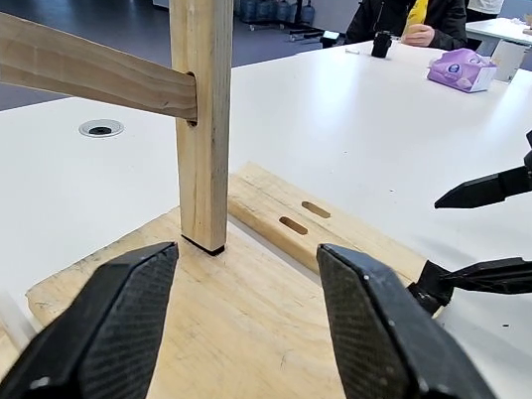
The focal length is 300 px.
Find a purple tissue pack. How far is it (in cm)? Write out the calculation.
Position in the image: (464, 68)
Edge pixels: (435, 60), (492, 79)
Size in pixels = sqrt((492 - 435)**2 + (79 - 60)**2) = 60 px
Physical size ~ 14.6 cm
Distance = focal length * physical size / size in pixels = 300 * 14.6 / 60 = 73.0 cm
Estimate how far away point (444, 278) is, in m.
0.239
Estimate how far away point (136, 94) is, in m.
0.160
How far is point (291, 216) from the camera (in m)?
0.289
